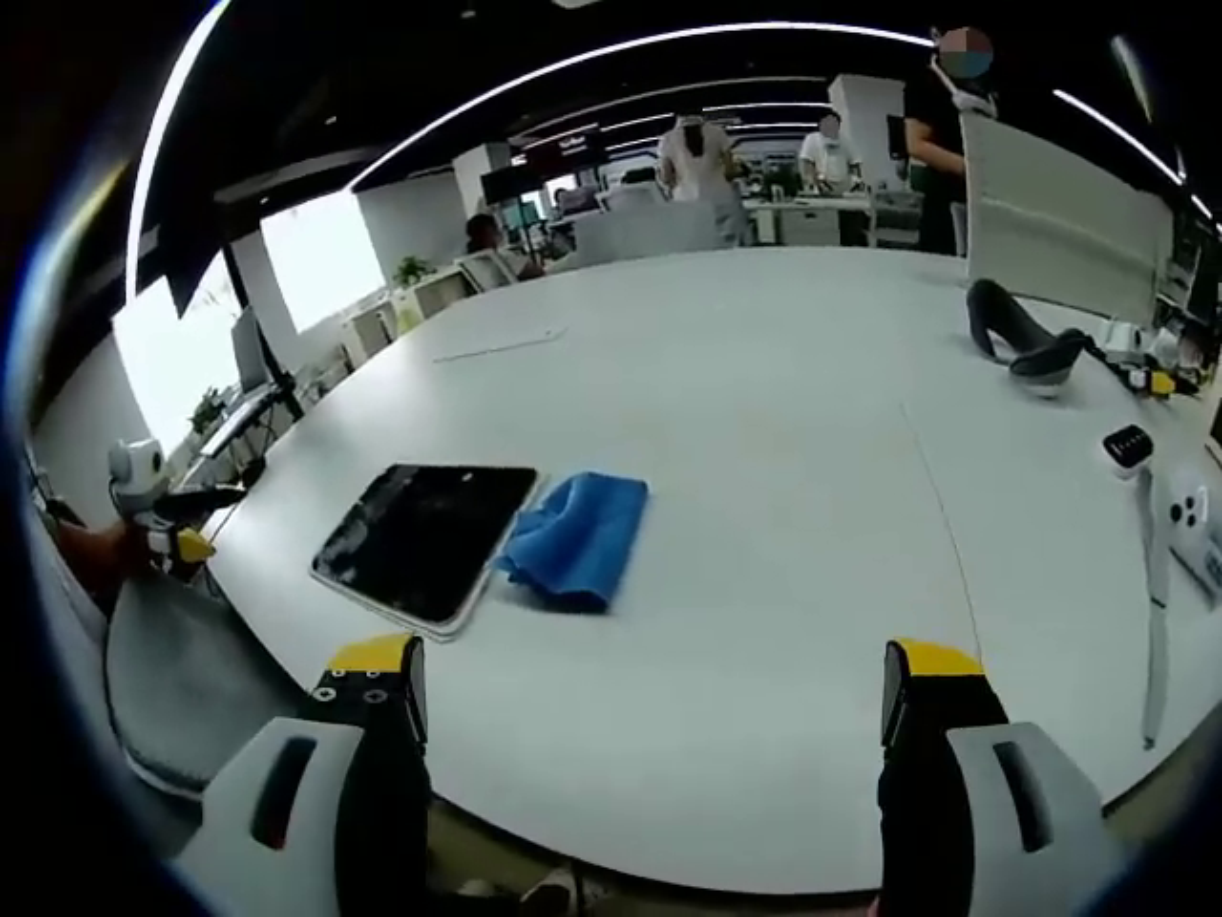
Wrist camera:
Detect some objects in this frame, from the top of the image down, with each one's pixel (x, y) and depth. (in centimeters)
computer monitor: [566, 155]; 235.6 cm
computer monitor: [510, 182]; 299.0 cm
gray chair: [648, 193]; 144.6 cm
computer monitor: [516, 216]; 345.8 cm
gray chair: [652, 230]; 110.2 cm
green potted plant: [411, 270]; 396.0 cm
black tablet: [419, 543]; 29.5 cm
blue cloth: [573, 549]; 23.6 cm

